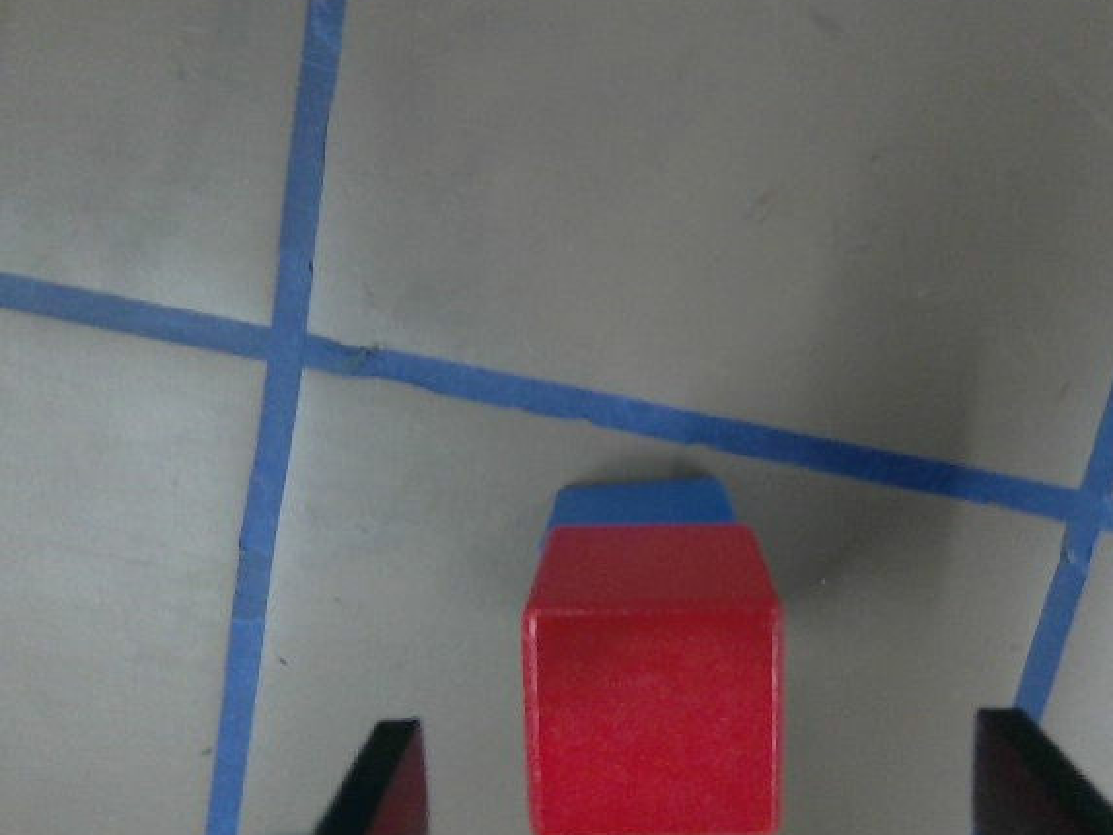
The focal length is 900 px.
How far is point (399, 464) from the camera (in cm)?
26.3
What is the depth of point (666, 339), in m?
0.26
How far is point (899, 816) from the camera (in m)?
0.28
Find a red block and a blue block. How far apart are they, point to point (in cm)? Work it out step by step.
Red block: pixel (650, 621), depth ~ 16.3 cm
Blue block: pixel (685, 499), depth ~ 24.3 cm
Difference in the image plane ~ 1.7 cm
Depth difference = 24.3 - 16.3 = 8.0 cm
Straight-line distance = sqrt(difference in the image plane**2 + depth difference**2) = sqrt(1.7**2 + 8.0**2) = 8.2 cm
